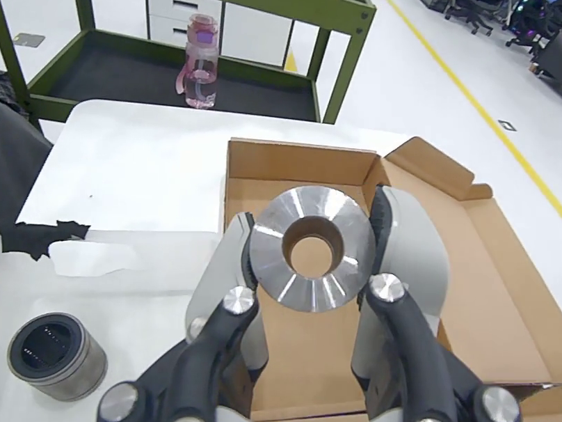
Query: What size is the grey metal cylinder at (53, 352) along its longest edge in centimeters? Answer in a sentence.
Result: It comes to about 7.6 cm.
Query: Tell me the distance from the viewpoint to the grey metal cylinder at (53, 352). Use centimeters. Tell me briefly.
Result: Close to 25.7 cm.
